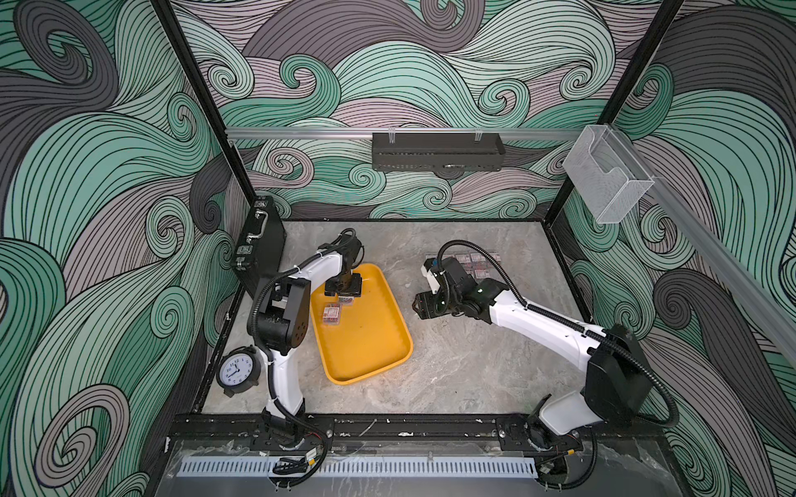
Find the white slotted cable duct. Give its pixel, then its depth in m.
(361, 466), 0.713 m
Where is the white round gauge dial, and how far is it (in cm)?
(238, 369), 82.9 cm
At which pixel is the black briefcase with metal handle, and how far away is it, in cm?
(256, 262), 86.8 cm
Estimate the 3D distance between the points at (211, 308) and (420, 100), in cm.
90.6
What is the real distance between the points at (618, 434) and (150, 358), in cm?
115.6
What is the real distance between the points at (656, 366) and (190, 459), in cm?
117.6
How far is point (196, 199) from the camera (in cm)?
86.7
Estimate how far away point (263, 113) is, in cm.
94.8
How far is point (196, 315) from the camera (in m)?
0.868
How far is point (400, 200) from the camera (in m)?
1.208
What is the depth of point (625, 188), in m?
0.749
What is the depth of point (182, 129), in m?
0.809
